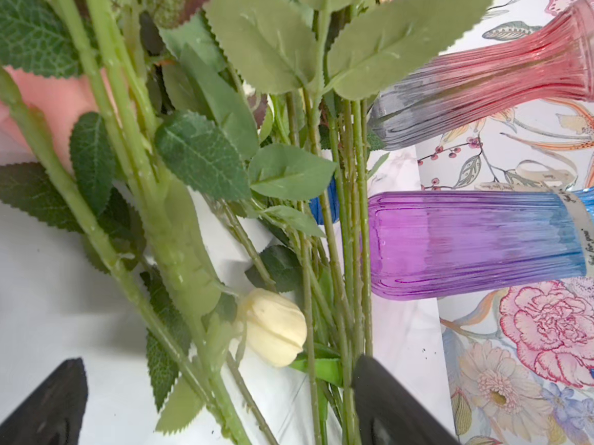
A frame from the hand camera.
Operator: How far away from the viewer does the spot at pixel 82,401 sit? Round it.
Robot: 9 centimetres
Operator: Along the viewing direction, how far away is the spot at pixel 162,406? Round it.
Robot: 11 centimetres
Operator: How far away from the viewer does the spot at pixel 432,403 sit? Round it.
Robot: 58 centimetres
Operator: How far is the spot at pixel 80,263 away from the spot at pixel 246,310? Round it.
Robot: 8 centimetres
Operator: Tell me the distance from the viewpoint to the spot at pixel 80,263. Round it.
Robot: 12 centimetres
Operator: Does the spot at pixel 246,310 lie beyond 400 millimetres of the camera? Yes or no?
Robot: no
